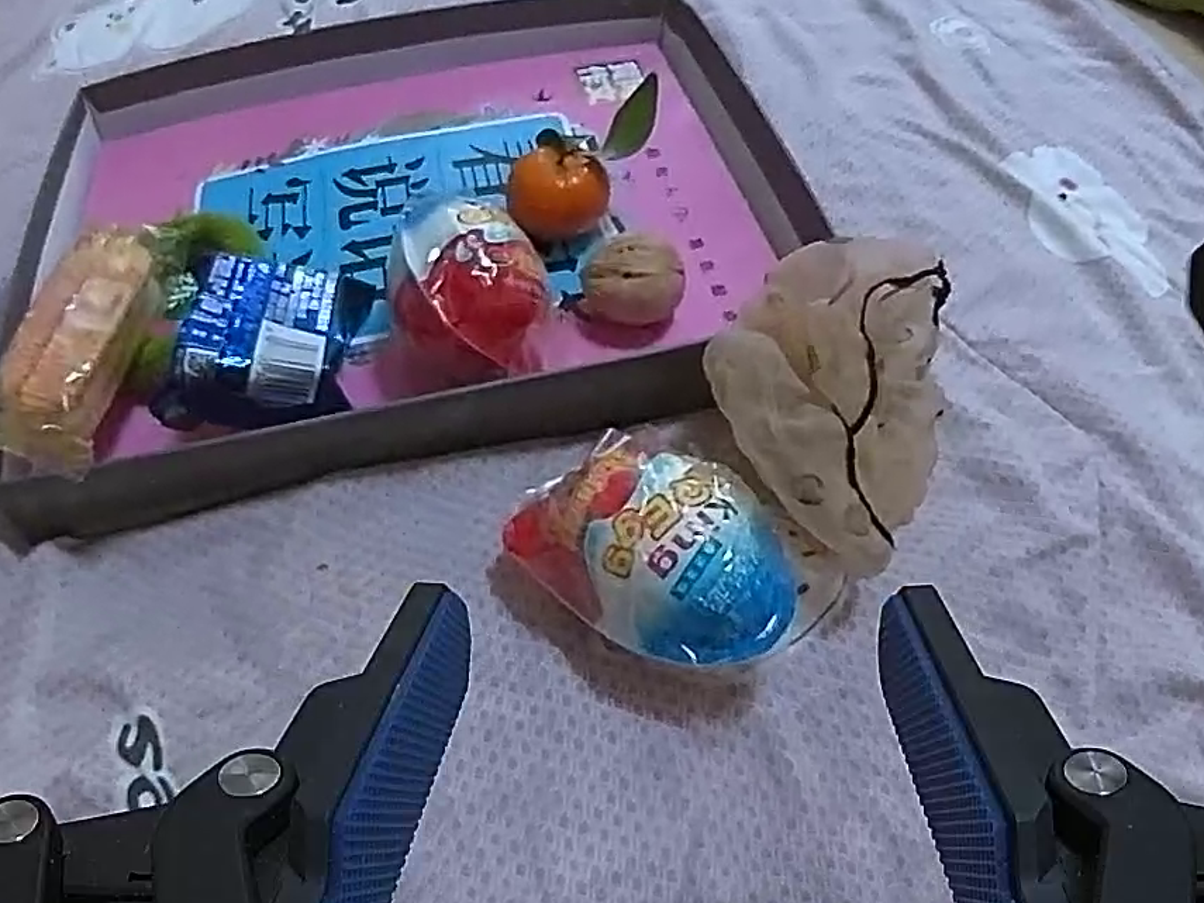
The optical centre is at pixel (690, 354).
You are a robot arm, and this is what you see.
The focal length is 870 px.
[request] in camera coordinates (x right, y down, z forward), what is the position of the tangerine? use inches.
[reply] (-1.8, -2.7, 12.1)
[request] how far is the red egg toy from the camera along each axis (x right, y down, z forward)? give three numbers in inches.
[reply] (-2.4, -1.1, 9.7)
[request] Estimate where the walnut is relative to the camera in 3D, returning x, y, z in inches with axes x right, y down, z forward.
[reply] (-0.6, -1.2, 11.2)
